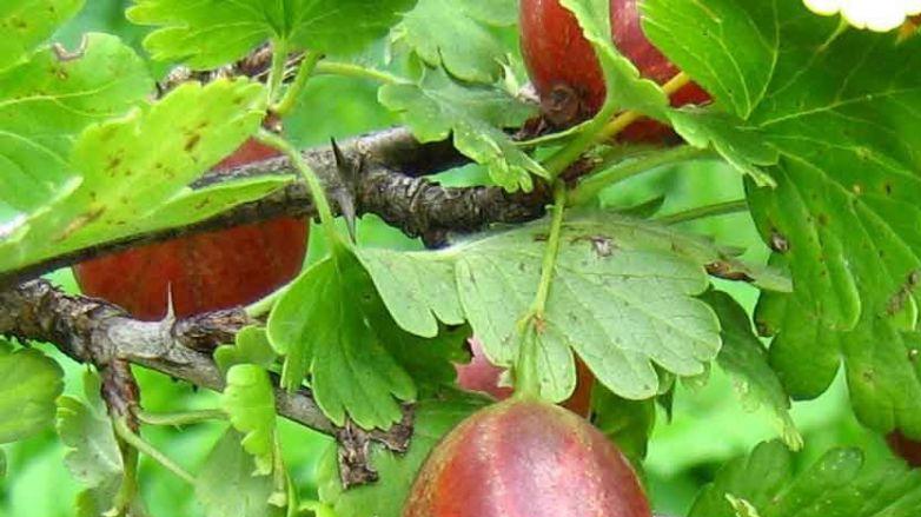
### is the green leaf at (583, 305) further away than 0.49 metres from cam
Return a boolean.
false

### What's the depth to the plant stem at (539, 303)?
I'd estimate 0.22 metres.

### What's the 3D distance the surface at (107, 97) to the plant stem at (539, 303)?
Approximately 0.04 metres.

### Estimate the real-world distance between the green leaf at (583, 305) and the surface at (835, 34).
They're about 0.03 metres apart.

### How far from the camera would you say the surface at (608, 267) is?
I'd estimate 0.22 metres.

